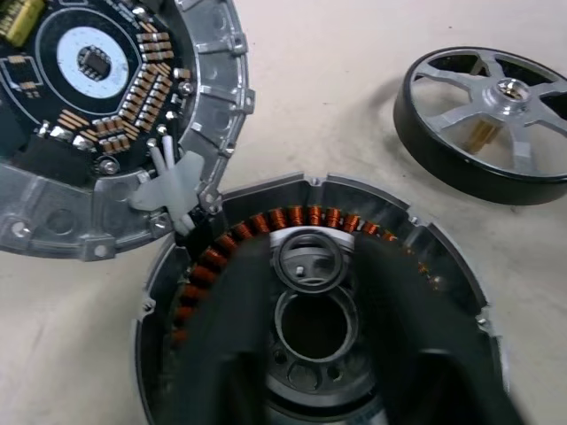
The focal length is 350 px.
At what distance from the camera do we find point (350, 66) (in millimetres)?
202

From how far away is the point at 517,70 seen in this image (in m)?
0.169

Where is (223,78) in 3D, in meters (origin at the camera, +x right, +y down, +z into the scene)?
(-0.019, -0.043, 0.108)

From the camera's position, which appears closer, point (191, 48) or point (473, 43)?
point (191, 48)

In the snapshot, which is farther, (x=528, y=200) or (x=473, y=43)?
(x=473, y=43)

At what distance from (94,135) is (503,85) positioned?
0.161m

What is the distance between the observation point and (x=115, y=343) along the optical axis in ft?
0.362

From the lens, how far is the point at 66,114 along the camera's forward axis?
8.3 cm

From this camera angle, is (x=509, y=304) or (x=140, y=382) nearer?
(x=140, y=382)

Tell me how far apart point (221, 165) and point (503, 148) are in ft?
0.468

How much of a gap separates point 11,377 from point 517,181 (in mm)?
179

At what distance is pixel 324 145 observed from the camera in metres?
0.165

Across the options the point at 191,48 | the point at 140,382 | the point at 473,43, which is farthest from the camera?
the point at 473,43

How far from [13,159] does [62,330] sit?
0.064 meters

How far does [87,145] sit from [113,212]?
0.70 inches

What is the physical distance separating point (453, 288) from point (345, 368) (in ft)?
0.140

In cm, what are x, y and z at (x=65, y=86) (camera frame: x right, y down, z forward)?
(-5.2, -3.1, 8.2)

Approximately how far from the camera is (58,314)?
114 mm

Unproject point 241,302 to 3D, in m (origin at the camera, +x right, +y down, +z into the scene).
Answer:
(-0.008, 0.017, 0.067)

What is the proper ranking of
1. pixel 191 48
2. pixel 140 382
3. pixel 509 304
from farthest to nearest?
1. pixel 509 304
2. pixel 191 48
3. pixel 140 382

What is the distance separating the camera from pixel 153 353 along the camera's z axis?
0.285ft

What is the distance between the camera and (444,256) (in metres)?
0.106

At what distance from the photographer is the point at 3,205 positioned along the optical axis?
0.072 metres
